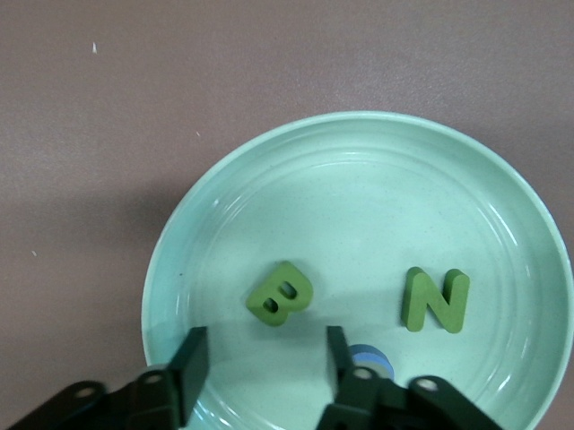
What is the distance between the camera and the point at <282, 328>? Its depth is about 0.183 meters.
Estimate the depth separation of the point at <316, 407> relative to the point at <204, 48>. The point at <316, 407> is farther by 0.025 meters.
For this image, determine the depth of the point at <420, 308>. 0.173 meters, roughly.
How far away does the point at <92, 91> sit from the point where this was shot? Around 0.169 meters.
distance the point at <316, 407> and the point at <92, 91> approx 0.201 meters
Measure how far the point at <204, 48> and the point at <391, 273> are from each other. It's about 0.144 meters.
